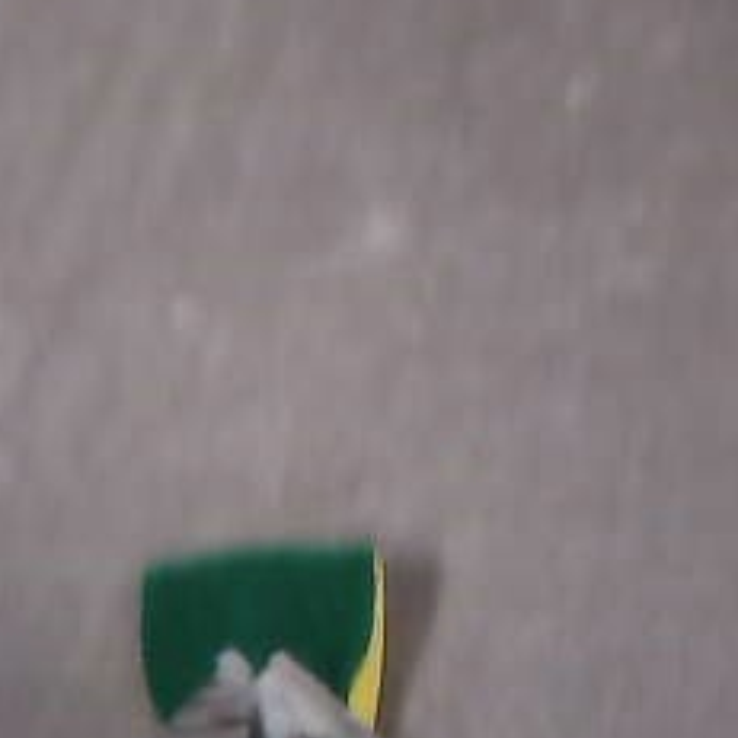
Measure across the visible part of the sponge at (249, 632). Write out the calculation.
True span: about 6.6 cm
Edge pixels: (142, 632), (384, 632)
Span in the image = 384 - 142 = 242 px
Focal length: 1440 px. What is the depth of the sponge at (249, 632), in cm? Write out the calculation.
Distance = focal length * true span / span in the image = 1440 * 6.6 / 242 = 39.3 cm
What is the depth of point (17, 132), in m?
0.604
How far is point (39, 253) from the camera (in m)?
0.552
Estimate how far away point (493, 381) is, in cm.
44.7
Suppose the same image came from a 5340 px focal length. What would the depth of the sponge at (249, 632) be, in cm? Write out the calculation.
Distance = focal length * true span / span in the image = 5340 * 6.6 / 242 = 145.6 cm
